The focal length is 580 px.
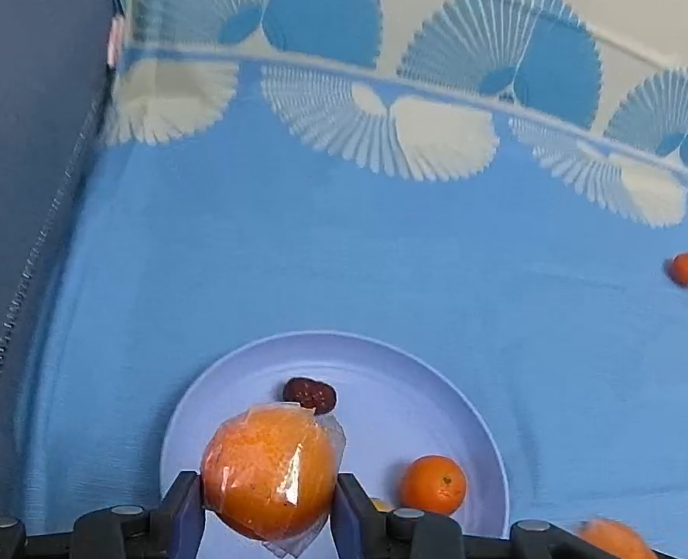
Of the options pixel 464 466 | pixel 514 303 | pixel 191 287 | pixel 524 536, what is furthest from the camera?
pixel 514 303

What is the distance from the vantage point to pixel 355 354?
0.372m

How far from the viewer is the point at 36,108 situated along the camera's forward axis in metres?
0.349

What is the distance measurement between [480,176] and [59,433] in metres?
0.472

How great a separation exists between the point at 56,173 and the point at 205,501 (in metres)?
0.343

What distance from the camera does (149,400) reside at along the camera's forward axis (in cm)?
32.6

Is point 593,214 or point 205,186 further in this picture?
point 593,214

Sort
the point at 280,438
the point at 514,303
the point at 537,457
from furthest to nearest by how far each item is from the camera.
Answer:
1. the point at 514,303
2. the point at 537,457
3. the point at 280,438

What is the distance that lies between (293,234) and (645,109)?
0.555 metres

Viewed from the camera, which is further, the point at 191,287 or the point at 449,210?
the point at 449,210

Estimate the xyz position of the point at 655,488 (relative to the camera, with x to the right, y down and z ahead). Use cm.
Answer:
(23.8, 14.7, 36.5)

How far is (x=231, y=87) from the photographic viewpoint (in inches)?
23.32

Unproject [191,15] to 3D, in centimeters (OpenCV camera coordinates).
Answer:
(-15.2, -28.3, 55.0)

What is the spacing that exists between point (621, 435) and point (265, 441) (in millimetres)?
359

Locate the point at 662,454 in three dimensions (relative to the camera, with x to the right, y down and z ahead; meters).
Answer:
(0.255, 0.128, 0.389)

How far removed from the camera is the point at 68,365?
0.320 m

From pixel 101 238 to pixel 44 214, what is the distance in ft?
0.176

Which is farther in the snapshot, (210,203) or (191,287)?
(210,203)

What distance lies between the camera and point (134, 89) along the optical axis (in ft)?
1.820

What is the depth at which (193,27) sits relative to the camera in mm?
558

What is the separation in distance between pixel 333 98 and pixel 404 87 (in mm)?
92

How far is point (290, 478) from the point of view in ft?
0.419

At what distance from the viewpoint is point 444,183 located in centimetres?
56.9
